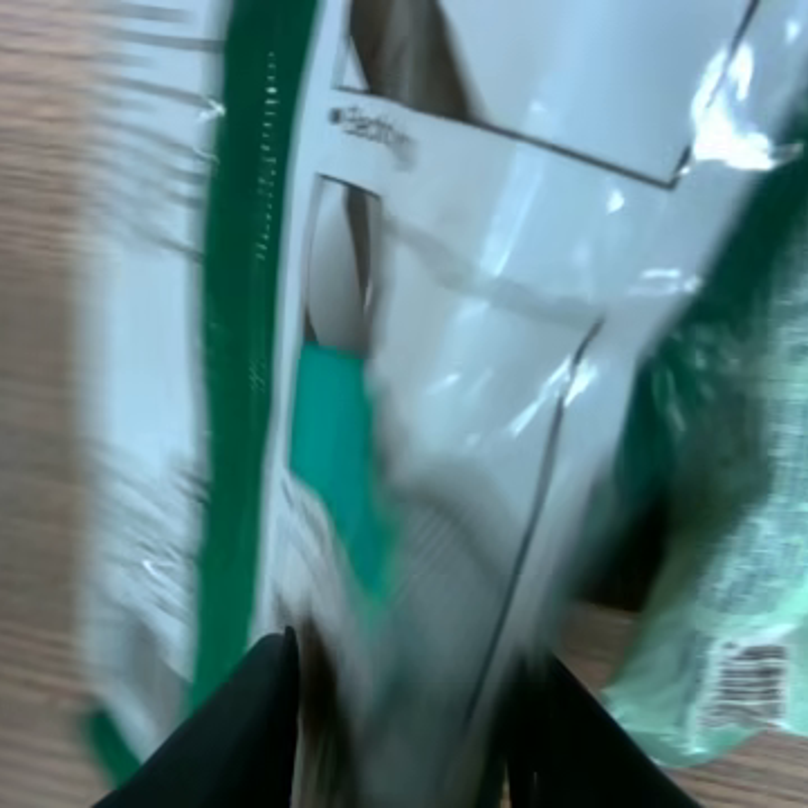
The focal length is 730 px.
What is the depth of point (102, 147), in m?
0.145
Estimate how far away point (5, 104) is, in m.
0.145
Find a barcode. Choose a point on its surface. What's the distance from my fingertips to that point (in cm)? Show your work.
Where the fingertips would meet: at (399, 669), depth ≈ 9.5 cm
Barcode: at (746, 705), depth ≈ 12.9 cm
Ahead = object depth − fingertip depth = 12.9 − 9.5 = 3.4 cm
Right of the fingertips ≈ 6.2 cm
Down from the fingertips ≈ 1.9 cm
Distance = √(ahead² + right² + down²) = √(3.4² + 6.2² + 1.9²) = 7.3 cm
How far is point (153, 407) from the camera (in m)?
0.164
